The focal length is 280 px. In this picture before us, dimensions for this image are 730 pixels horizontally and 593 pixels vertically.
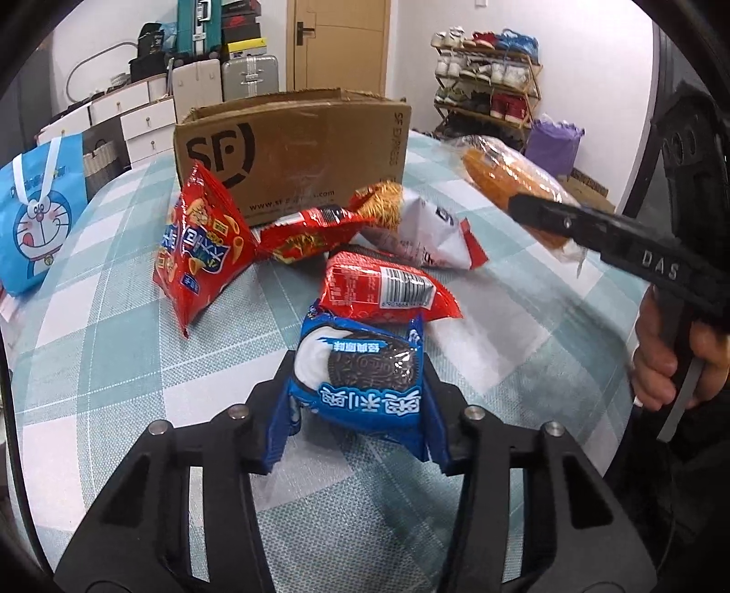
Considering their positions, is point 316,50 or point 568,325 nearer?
point 568,325

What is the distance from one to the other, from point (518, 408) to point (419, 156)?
0.514 m

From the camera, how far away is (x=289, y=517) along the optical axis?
0.106m

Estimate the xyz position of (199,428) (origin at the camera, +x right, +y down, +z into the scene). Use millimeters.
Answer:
(-49, 44, 69)

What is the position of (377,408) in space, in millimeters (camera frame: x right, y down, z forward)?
(7, 42, 89)

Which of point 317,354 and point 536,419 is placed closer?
point 317,354

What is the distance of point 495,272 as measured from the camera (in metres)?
0.260

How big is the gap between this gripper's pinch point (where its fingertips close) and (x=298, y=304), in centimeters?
10.2

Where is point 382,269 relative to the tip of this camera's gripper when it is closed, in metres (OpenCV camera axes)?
(0.015, -0.044, 0.029)

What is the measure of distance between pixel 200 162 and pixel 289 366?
225 millimetres

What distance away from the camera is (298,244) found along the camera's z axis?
19.7 cm

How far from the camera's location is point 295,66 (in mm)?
2042

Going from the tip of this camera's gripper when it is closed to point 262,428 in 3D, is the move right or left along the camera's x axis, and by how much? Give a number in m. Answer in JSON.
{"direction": "left", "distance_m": 0.027}

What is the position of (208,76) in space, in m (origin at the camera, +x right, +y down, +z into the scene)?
(-1.169, -1.649, 1.525)

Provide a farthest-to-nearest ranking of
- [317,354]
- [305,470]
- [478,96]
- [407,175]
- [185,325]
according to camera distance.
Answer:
[478,96] → [407,175] → [185,325] → [305,470] → [317,354]

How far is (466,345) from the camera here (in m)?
0.193

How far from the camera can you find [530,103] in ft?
4.594

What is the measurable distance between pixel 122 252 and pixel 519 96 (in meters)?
2.204

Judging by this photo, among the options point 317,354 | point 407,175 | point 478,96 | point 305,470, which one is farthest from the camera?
point 478,96

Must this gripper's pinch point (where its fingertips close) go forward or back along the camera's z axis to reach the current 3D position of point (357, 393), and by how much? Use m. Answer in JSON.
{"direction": "back", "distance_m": 0.038}

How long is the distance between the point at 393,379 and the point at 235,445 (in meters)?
0.057

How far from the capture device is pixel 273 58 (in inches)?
67.56

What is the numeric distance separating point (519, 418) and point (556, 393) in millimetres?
43

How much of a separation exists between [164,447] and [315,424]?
104 mm

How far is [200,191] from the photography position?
179 mm

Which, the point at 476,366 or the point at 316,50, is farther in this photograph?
the point at 316,50

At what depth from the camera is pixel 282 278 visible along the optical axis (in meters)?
0.239
